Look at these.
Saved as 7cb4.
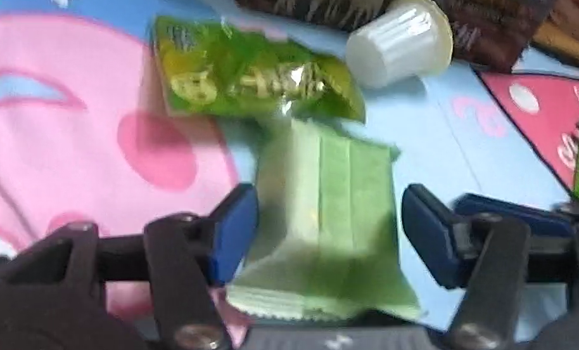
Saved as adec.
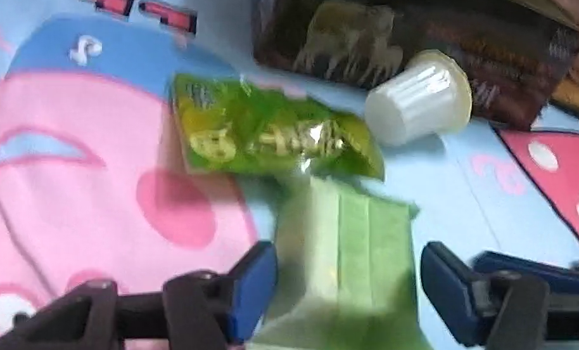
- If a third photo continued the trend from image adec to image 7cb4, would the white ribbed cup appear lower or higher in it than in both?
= higher
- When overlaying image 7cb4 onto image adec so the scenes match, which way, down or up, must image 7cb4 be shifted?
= down
